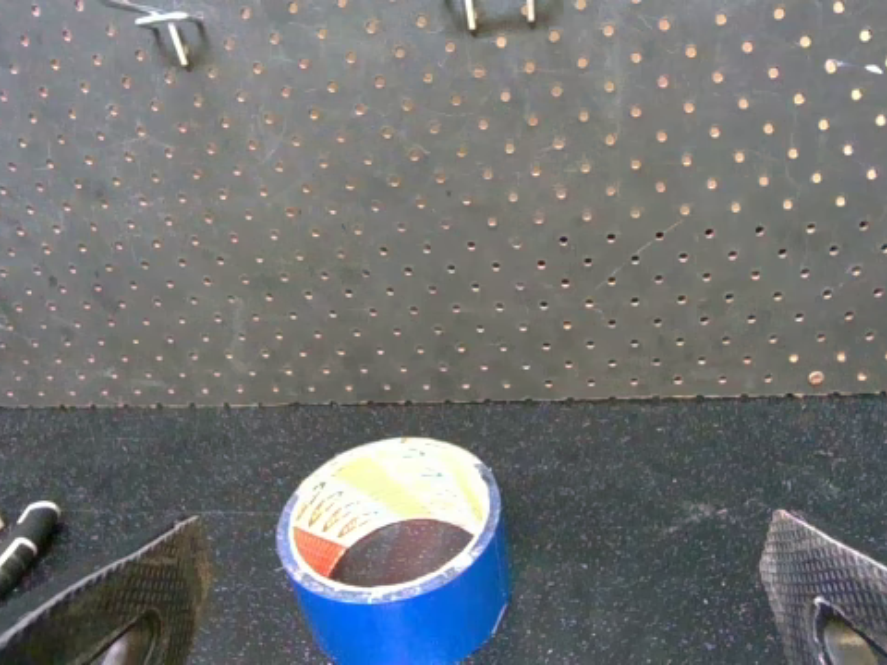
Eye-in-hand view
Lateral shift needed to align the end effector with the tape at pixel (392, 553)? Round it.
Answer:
Roughly 2 in left for the tape at pixel (392, 553).
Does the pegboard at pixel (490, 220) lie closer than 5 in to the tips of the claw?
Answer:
nope
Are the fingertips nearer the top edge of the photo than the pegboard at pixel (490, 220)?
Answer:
Nope.
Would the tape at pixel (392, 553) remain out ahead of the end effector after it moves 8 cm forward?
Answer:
yep
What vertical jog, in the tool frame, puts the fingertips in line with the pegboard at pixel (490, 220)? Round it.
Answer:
The up/down move of the end effector in its own frame that lines it up with the pegboard at pixel (490, 220) is 1 in down.
